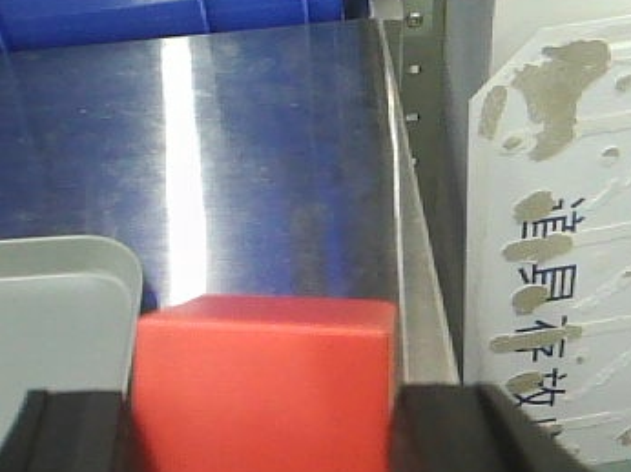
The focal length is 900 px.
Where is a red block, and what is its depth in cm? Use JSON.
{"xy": [261, 436], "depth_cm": 11.0}
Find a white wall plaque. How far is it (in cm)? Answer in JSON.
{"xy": [626, 217], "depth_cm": 96.5}
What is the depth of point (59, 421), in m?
0.104
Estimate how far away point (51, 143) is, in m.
0.513
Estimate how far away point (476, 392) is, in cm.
11.0
